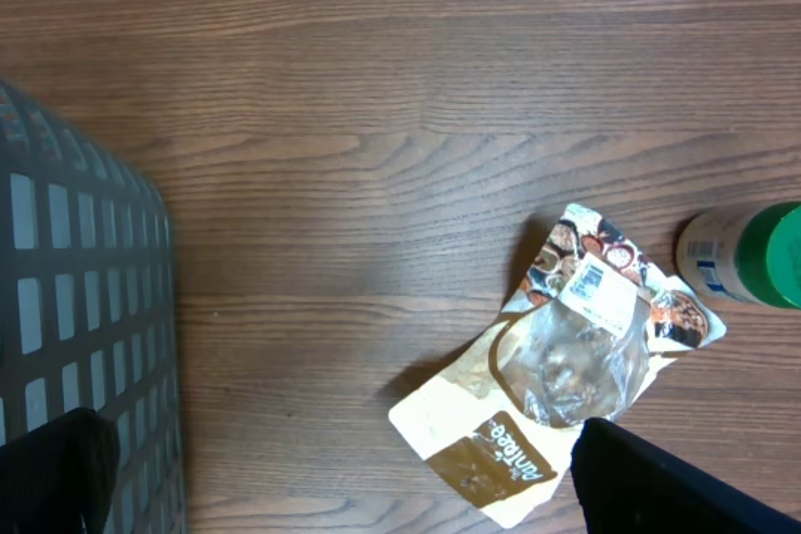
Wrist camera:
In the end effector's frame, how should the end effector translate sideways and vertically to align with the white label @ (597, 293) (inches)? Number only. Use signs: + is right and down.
6.7, 3.3
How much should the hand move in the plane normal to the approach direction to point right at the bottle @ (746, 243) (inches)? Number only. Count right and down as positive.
9.8, 1.7
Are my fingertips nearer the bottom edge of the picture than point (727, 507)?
no
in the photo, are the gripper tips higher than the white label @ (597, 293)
no
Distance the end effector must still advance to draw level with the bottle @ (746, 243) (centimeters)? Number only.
19.9
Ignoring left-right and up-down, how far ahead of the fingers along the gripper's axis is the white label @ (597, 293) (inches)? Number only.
8.2
